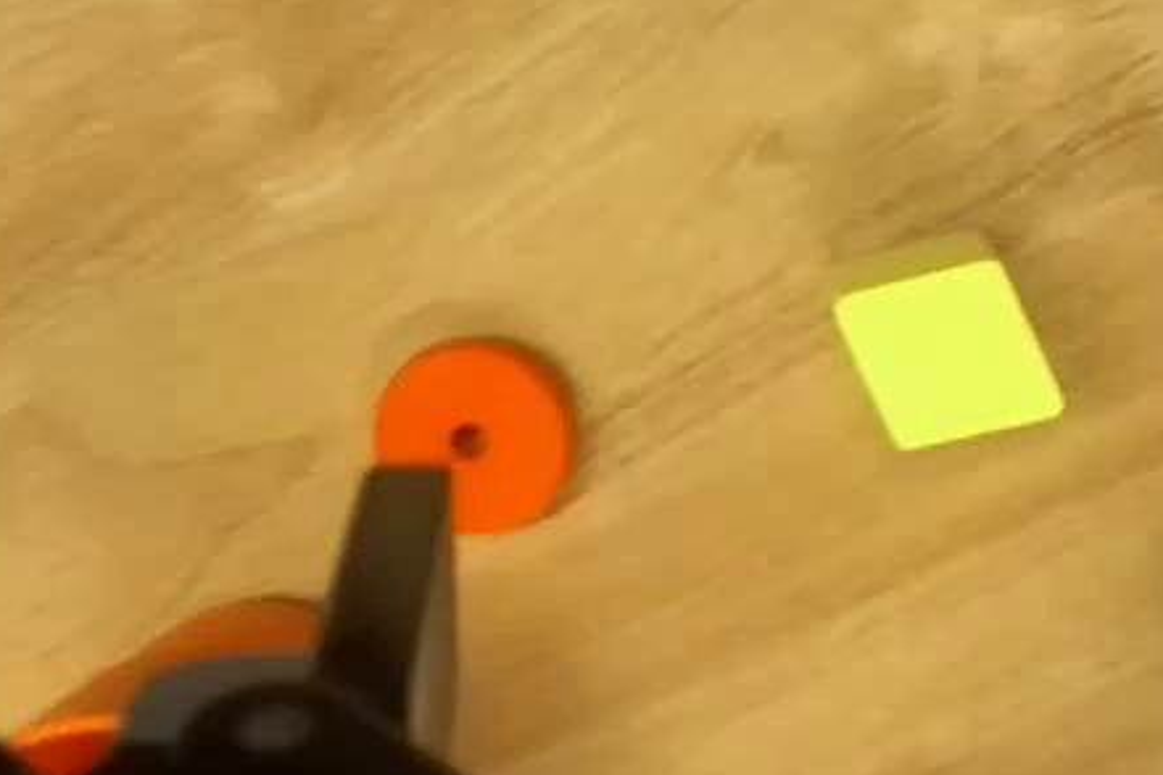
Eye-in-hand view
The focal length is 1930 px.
need width of the yellow cube at pixel <932, 325>
Tell me briefly.
0.028 m wide.
